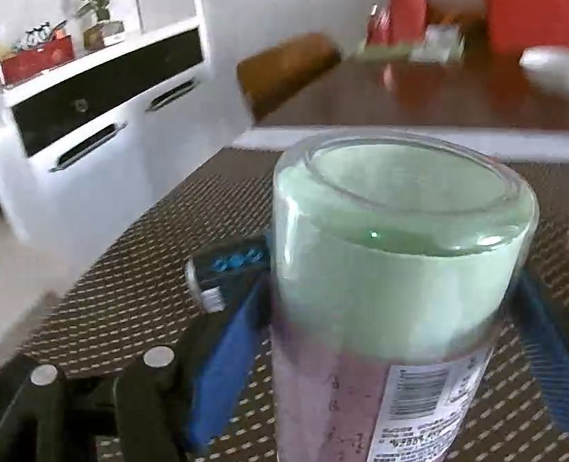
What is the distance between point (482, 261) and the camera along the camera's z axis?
82mm

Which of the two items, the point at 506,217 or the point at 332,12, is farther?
the point at 332,12

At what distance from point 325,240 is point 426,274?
22 mm

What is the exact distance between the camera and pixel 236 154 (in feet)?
2.198

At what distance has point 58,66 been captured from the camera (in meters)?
1.101

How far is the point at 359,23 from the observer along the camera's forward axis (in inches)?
51.32

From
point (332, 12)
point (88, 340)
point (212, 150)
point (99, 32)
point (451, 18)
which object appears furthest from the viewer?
point (212, 150)

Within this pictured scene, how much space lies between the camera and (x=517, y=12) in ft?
2.905

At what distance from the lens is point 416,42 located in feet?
3.505

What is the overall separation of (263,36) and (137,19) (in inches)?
25.71

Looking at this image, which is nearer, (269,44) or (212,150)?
(269,44)

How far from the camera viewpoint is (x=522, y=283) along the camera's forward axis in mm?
95

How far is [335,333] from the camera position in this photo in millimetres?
94

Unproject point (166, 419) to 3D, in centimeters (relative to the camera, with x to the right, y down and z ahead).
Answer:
(-2.3, 3.4, 7.0)

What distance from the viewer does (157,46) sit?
1387 millimetres

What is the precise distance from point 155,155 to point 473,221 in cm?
152.3

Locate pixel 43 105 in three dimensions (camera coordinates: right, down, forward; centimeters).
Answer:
(-70.9, -31.1, 103.4)

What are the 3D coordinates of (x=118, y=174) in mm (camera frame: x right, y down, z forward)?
(-566, -168, 1345)

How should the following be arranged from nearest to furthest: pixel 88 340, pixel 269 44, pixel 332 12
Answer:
pixel 88 340 → pixel 332 12 → pixel 269 44

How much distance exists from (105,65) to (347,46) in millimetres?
837

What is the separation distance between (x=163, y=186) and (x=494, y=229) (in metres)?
1.565

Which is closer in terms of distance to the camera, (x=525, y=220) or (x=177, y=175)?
(x=525, y=220)

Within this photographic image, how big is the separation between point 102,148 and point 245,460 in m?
1.218
